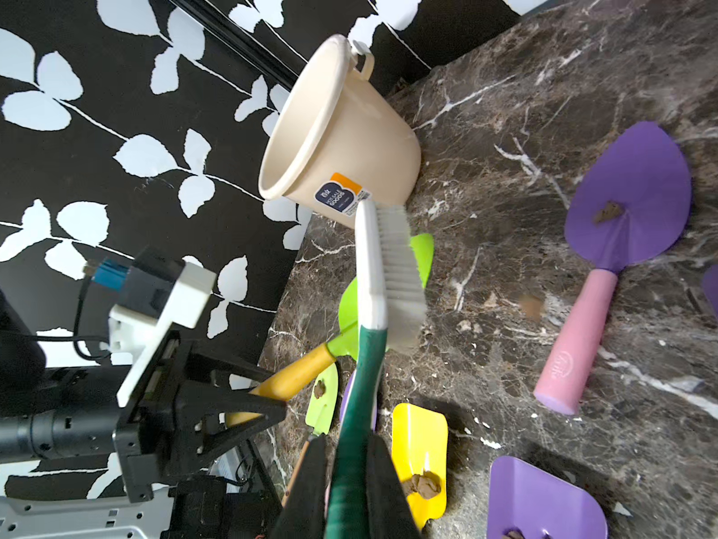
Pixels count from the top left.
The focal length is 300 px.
Find the real distance, not the image one, between the spot at (49, 186) and the white-bristled brush @ (384, 270).
=> ~69.7cm
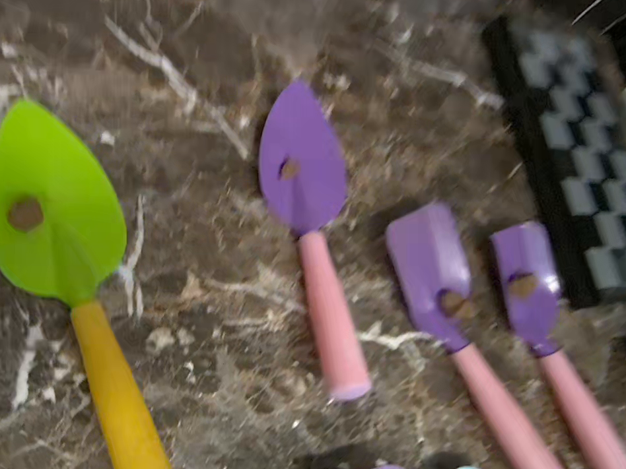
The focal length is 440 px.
Find the real distance, not the image one, between the hand trowel @ (53, 214) and the spot at (325, 423).
=> ~20.2cm
